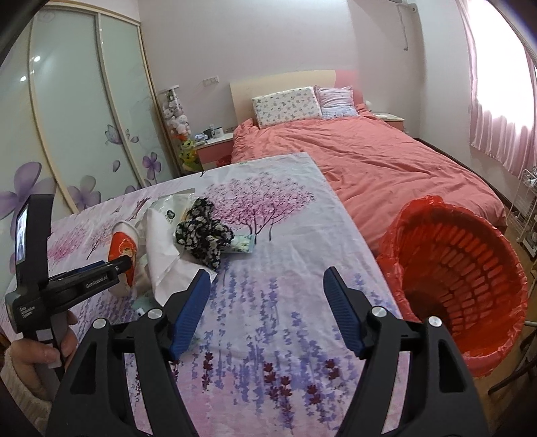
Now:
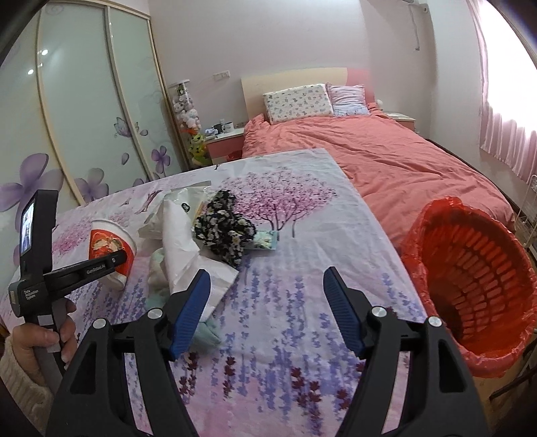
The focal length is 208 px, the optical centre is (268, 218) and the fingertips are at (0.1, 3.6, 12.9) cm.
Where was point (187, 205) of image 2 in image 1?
[172, 212]
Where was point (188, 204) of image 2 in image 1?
[173, 211]
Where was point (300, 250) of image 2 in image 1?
[275, 253]
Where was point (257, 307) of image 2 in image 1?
[234, 306]
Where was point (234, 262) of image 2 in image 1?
[213, 264]
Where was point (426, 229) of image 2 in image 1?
[404, 229]
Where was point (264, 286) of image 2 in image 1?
[240, 287]
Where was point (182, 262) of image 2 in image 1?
[163, 265]
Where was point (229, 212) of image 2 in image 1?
[206, 218]
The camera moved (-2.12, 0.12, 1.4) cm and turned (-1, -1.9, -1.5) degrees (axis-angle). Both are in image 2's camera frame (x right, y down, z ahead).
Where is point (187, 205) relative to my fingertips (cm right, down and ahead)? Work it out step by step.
Match in image 1: (172, 212)
Lens distortion: small
Corrected for the turn = (172, 212) rotated by (1, 1.9, 1.5) degrees = (180, 206)
Disparity in x = 180 − 187 = -7 px, too small to triangulate
Depth ≈ 32.7 cm
Right of the camera ≈ -13.6 cm
Down from the camera ≈ -2.2 cm
Offset = (right, down, depth) − fingertips = (-13.6, -2.2, 32.7) − (0.1, 3.6, 12.9) = (-13.7, -5.8, 19.8) cm
Between the fingers? no
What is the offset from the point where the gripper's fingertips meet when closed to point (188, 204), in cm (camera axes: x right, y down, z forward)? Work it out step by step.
Match in image 1: (173, 211)
Lens distortion: small
Corrected for the turn = (173, 211) rotated by (1, 1.9, 1.5) degrees = (181, 205)
Disparity in x = 181 − 188 = -7 px, too small to triangulate
Depth ≈ 33.0 cm
Right of the camera ≈ -13.4 cm
Down from the camera ≈ -2.4 cm
Offset = (right, down, depth) − fingertips = (-13.4, -2.4, 33.0) − (0.1, 3.6, 12.9) = (-13.5, -6.0, 20.1) cm
Between the fingers? no
